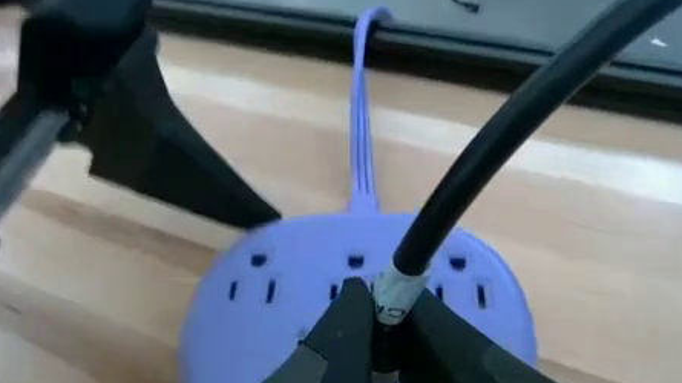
The surface at (307, 193) vs the surface at (304, 369): is the first one farther from the camera?
Options: No | Yes
Yes

How far is the surface at (658, 199) located from the surface at (649, 120)?
Options: 1.4 cm | 5.2 cm | 2.7 cm
5.2 cm

please estimate depth for the surface at (91, 202)
Options: 23.4 cm | 14.9 cm
23.4 cm

Tell me how far into the scene the surface at (100, 195) sits, measured from the camera.
Options: 96.3 cm | 194.2 cm | 23.7 cm | 47.8 cm
23.7 cm

Which one is farther, camera-wise: the surface at (649, 120) or the surface at (658, 199)?
Options: the surface at (649, 120) | the surface at (658, 199)
the surface at (649, 120)

Quick one: depth of the surface at (642, 146)?
Options: 11.9 cm | 23.0 cm
23.0 cm

